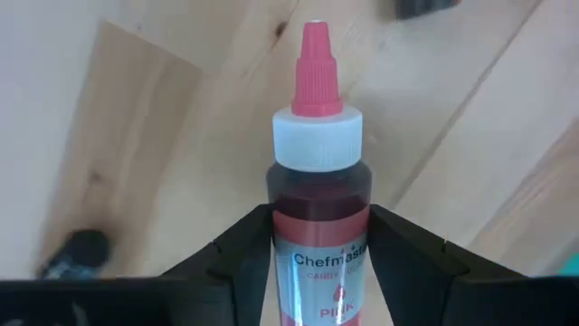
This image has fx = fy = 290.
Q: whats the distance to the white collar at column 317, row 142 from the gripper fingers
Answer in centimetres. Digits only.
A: 3.6
